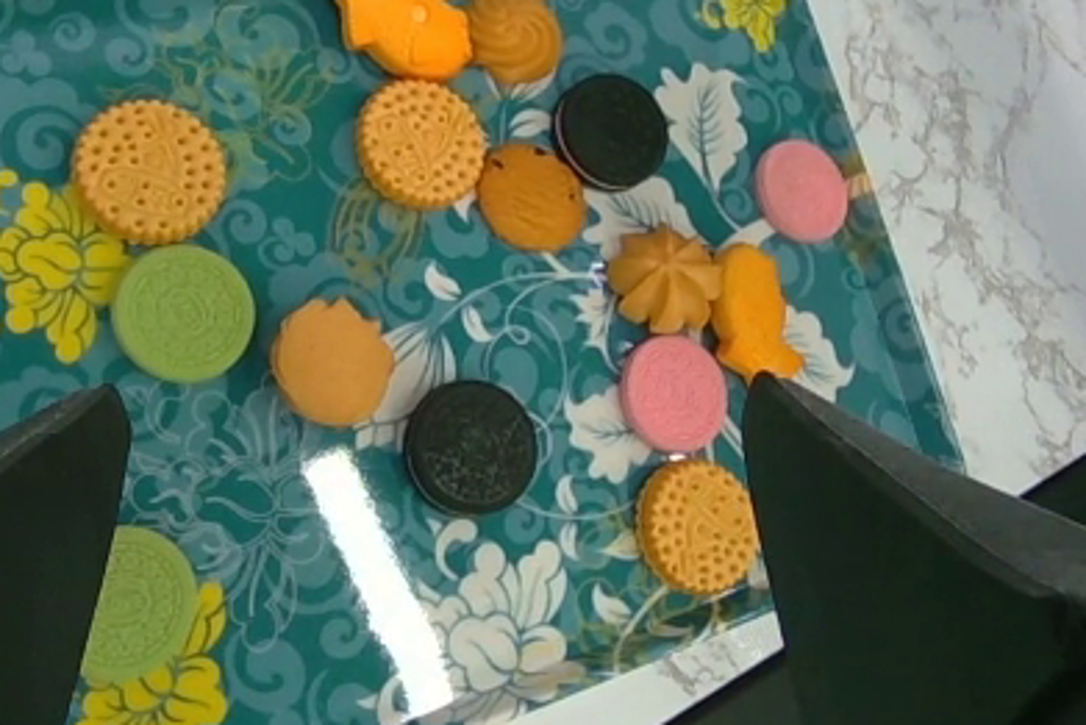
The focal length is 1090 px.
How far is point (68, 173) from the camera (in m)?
0.349
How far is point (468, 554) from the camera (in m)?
0.367
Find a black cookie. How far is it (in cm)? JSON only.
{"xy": [470, 434], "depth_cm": 36.3}
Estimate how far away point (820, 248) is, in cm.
45.6
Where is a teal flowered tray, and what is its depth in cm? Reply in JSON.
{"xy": [373, 626], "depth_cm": 35.0}
